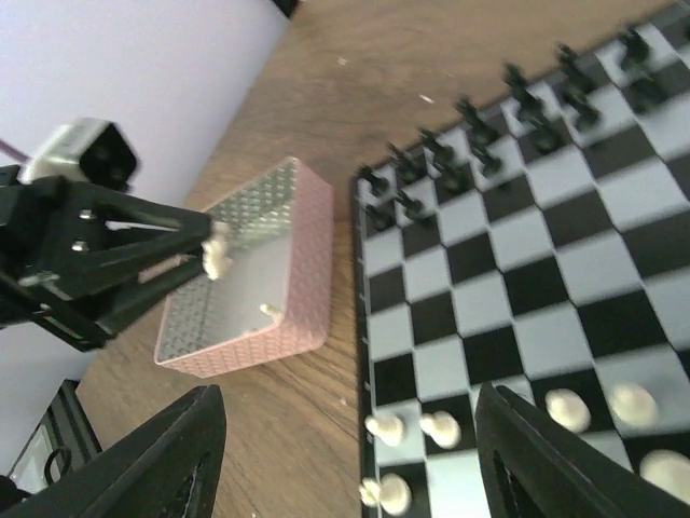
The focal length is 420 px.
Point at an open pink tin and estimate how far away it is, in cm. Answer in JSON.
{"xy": [306, 259], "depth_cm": 34.4}
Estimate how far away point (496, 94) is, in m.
0.335
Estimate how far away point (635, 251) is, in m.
0.207
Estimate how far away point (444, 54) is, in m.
0.400
